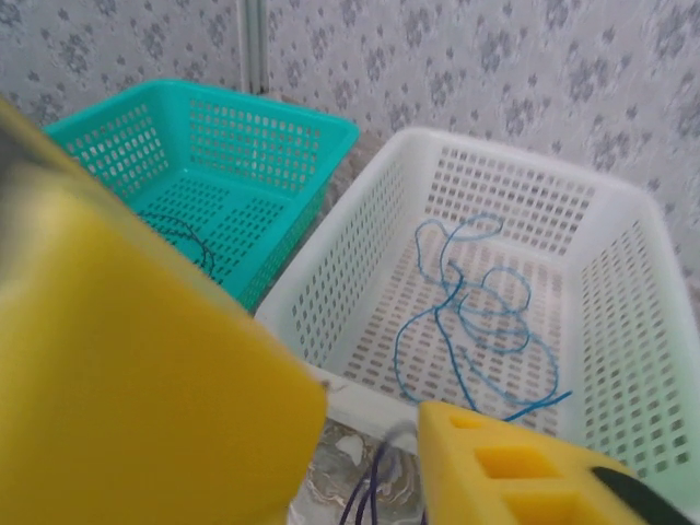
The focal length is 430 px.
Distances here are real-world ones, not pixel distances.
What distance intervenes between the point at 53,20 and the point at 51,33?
0.015 meters

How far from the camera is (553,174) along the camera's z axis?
0.442 metres

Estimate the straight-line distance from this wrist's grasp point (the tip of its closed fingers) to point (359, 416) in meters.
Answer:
0.128

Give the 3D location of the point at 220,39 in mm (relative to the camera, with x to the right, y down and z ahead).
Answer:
(-223, -380, 721)

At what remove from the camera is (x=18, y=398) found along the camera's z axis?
0.025 metres

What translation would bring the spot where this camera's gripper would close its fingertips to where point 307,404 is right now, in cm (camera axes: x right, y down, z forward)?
(-0.6, -1.9, -4.4)

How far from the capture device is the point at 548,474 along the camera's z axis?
6.4 cm

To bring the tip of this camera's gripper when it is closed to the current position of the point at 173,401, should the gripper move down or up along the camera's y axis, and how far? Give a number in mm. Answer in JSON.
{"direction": "up", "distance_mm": 24}

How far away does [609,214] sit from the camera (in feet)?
1.410

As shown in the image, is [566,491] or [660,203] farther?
[660,203]

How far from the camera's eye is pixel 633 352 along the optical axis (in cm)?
31.1

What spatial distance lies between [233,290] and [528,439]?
0.720 ft

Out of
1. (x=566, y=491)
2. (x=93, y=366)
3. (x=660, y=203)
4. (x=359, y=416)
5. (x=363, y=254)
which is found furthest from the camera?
(x=660, y=203)

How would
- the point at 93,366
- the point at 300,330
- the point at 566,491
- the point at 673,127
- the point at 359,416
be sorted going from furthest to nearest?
the point at 673,127, the point at 300,330, the point at 359,416, the point at 566,491, the point at 93,366

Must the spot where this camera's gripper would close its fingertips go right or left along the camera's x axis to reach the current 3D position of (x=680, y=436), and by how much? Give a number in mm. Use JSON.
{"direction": "right", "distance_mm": 184}

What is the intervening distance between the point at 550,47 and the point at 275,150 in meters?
0.340

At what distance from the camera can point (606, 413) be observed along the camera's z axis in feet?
0.995

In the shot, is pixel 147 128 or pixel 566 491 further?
pixel 147 128

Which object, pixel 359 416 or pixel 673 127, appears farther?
pixel 673 127

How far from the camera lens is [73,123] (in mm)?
402

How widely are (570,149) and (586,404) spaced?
0.330m

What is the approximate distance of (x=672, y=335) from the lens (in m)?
0.285

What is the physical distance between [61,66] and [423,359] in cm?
59.3

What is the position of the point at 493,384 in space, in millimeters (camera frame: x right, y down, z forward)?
(117, 100, 349)

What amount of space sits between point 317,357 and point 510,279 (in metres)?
0.237

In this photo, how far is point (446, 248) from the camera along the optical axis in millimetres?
476

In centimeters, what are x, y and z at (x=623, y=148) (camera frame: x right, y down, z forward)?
(31.4, -13.3, 48.8)
